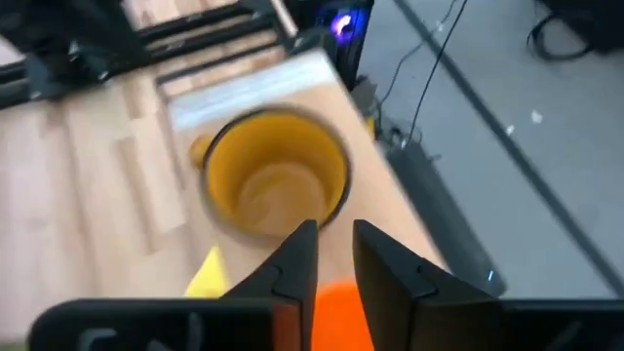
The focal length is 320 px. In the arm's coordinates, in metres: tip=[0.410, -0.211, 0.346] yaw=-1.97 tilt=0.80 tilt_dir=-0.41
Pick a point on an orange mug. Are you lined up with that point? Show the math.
Orange mug: at (335, 314)
Going straight down, the gripper lands at: (315, 304)
Offset right in the picture ≈ 0.009 m
Offset up in the picture ≈ -0.021 m
Picture right, in the arm's axes = (cos(yaw), sin(yaw)) = (cos(-1.97), sin(-1.97)) = (-0.389, -0.921)
Picture up, in the arm's axes = (-sin(yaw), cos(yaw)) = (0.921, -0.389)
Move = offset right × picture right + offset up × picture up = 0.009 × (-0.389, -0.921) + (-0.021) × (0.921, -0.389) = (-0.023, 0.000) m
New position = tip + move = (0.410, -0.211) + (-0.023, 0.000) = (0.387, -0.211) m
Length of the move = √((-0.023)² + 0.000²) = 0.023 m
Lined up (within 0.02 m)? 0.023 ≥ 0.02, so no
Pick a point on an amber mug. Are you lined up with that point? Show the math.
Amber mug: at (278, 185)
Going straight down, the gripper lands at: (315, 304)
Offset right in the picture ≈ -0.038 m
Offset up in the picture ≈ 0.084 m
Picture right, in the arm's axes = (cos(yaw), sin(yaw)) = (cos(-1.97), sin(-1.97)) = (-0.389, -0.921)
Picture up, in the arm's axes = (-sin(yaw), cos(yaw)) = (0.921, -0.389)
Move = offset right × picture right + offset up × picture up = -0.038 × (-0.389, -0.921) + 0.084 × (0.921, -0.389) = (0.092, 0.002) m
New position = tip + move = (0.410, -0.211) + (0.092, 0.002) = (0.502, -0.209) m
Length of the move = √(0.092² + 0.002²) = 0.092 m
Lined up (within 0.02 m)? 0.092 ≥ 0.02, so no
